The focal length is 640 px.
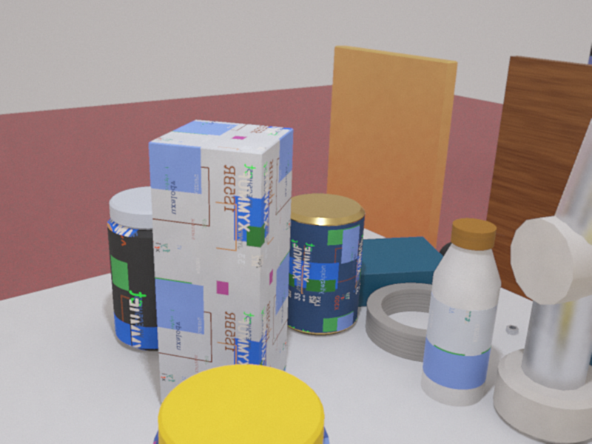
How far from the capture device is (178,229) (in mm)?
409

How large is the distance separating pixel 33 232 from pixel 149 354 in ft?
6.994

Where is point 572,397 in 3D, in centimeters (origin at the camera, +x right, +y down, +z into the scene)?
(18.6, 11.8, 43.3)

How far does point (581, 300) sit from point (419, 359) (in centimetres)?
15.4

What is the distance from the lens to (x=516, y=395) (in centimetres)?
44.4

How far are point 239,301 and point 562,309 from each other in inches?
8.32

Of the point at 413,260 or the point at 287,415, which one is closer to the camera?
the point at 287,415

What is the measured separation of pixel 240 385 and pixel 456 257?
0.642 ft

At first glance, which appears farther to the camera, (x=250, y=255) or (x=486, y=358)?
(x=486, y=358)

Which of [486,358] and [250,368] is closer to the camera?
[250,368]

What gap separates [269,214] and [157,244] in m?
0.075

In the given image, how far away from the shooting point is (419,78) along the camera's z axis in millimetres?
1756

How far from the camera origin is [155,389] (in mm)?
483

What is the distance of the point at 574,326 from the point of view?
1.386 ft

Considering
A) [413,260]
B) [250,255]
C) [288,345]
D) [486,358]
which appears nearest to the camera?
[250,255]

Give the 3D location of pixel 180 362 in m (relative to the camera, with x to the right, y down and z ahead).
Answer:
(-0.080, 0.097, 0.444)

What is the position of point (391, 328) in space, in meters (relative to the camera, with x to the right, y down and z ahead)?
(0.079, 0.088, 0.534)

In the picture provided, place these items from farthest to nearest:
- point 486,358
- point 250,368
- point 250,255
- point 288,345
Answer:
point 288,345
point 486,358
point 250,255
point 250,368

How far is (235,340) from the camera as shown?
0.426 metres

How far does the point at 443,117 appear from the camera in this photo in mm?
1729

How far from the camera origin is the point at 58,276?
2117mm

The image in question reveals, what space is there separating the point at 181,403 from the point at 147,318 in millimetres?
214

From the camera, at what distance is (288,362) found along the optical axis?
0.524 m
